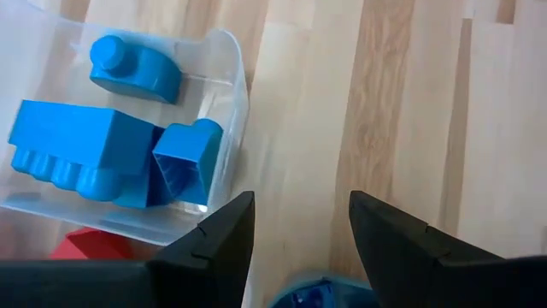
### Taking image rows numbered from the bottom, is the row of the red block at (91,244) minus the row of the small one-stud blue block at (133,71) positive or negative?
negative

### Which half of the picture (right or left) would you mask so that the red block at (91,244) disappears?
left

### Suppose a toy car drives from the long blue block at (84,145) straight to the photo's right side. Does it have to cross the middle of the photo?
yes

